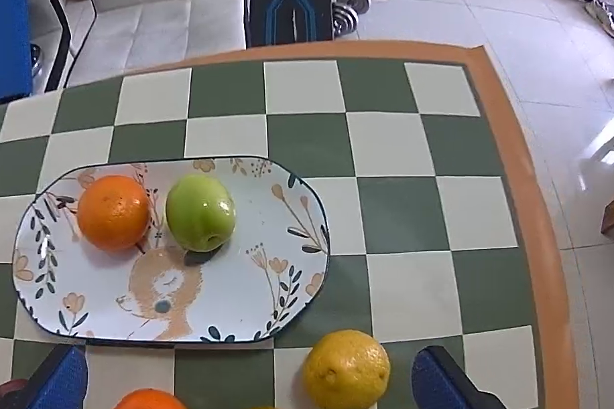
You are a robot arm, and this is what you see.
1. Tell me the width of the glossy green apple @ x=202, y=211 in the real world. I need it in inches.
2.2 in
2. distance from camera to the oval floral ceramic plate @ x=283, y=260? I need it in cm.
33.5 cm
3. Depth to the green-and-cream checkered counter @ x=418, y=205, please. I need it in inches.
13.9 in
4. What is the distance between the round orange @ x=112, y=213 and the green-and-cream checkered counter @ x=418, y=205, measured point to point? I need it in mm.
265 mm
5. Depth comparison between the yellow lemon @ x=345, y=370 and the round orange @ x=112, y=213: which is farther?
The round orange
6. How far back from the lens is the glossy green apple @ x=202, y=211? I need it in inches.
12.1 in
